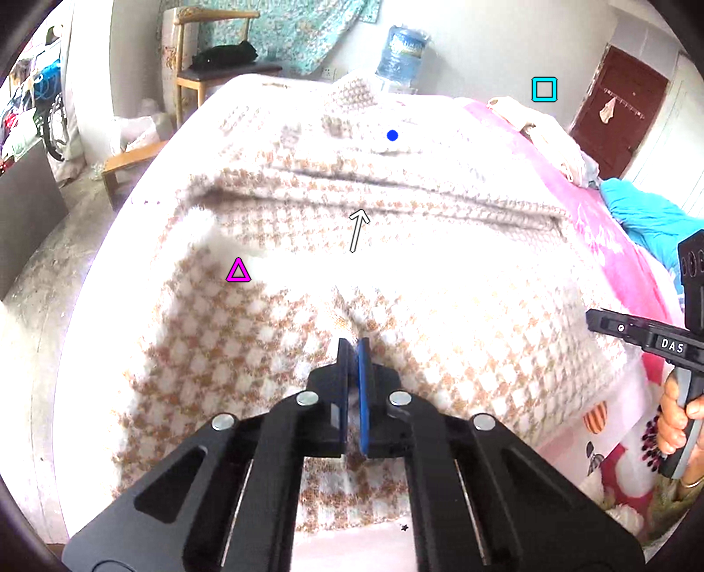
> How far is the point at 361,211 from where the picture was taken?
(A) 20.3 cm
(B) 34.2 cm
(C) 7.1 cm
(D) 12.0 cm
A
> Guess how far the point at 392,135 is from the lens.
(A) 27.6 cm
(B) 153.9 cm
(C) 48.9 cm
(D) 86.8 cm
A
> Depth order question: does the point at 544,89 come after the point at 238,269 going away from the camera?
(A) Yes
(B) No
A
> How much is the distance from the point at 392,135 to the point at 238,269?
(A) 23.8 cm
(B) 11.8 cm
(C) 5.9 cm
A
